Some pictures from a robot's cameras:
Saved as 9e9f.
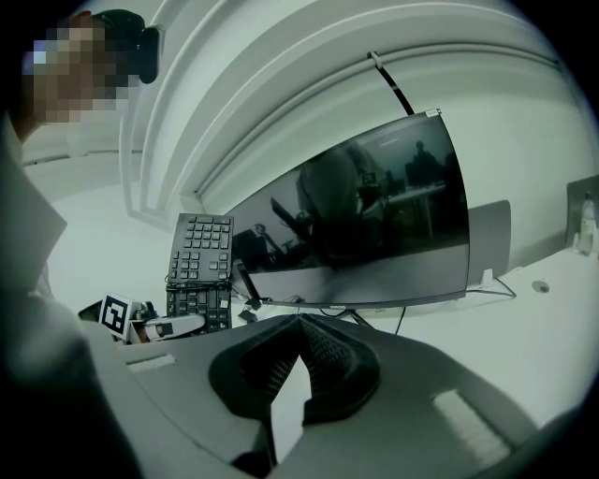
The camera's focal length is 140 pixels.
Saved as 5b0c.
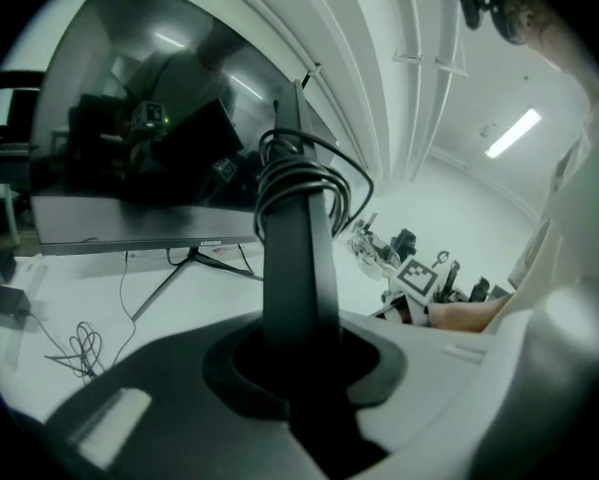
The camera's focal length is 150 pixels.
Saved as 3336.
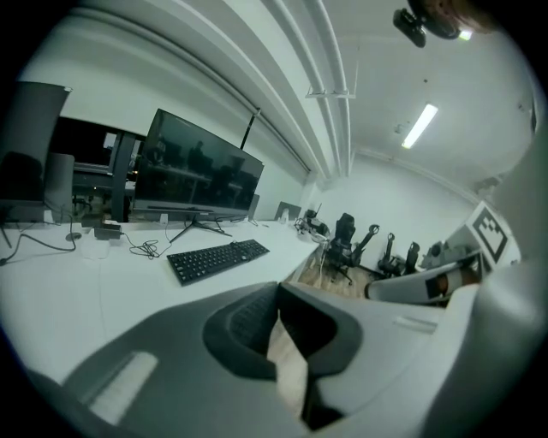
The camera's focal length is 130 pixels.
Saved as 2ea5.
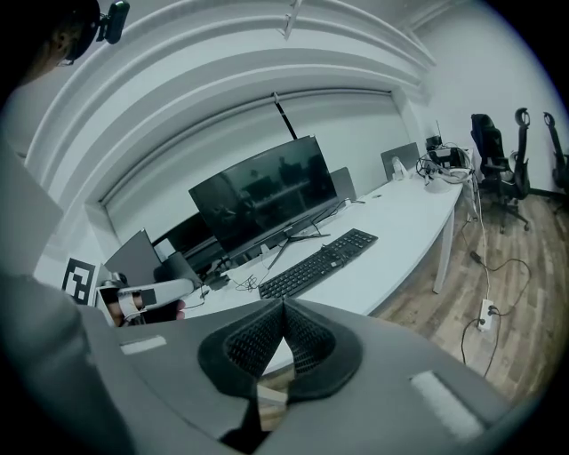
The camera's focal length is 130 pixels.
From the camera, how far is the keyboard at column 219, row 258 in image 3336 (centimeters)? Looks like 43.8 centimetres.
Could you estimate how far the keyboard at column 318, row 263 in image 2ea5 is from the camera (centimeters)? Around 44.6 centimetres.
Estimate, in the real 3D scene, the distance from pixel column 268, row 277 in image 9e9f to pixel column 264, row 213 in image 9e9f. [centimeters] They're about 21.0 centimetres apart.
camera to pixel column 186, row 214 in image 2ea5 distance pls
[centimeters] The depth is 85.7 centimetres.
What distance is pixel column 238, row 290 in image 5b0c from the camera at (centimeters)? 35.0 centimetres.
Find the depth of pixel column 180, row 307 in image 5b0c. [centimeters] About 23.1 centimetres.
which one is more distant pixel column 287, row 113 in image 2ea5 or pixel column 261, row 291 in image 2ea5 Pixel column 287, row 113 in image 2ea5 is further.
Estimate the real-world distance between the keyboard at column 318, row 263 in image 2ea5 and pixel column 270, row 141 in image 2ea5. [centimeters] Looks like 96.5 centimetres.
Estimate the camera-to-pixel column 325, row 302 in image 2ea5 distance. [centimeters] Close to 31.4 centimetres.
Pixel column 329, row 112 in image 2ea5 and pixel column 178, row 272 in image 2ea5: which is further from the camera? Pixel column 329, row 112 in image 2ea5 is farther.
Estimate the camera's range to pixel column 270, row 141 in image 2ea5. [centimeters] Depth: 93.5 centimetres.
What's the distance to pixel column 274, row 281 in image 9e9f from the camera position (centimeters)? About 44.0 centimetres from the camera.
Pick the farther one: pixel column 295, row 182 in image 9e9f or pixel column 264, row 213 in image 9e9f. It would be pixel column 264, row 213 in image 9e9f.
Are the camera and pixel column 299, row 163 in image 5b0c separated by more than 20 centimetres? no
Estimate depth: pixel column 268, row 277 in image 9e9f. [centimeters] Somewhere near 45.1 centimetres.
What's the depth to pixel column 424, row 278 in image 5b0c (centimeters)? 18.1 centimetres from the camera.
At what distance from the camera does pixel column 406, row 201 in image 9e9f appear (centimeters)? About 20.8 centimetres.
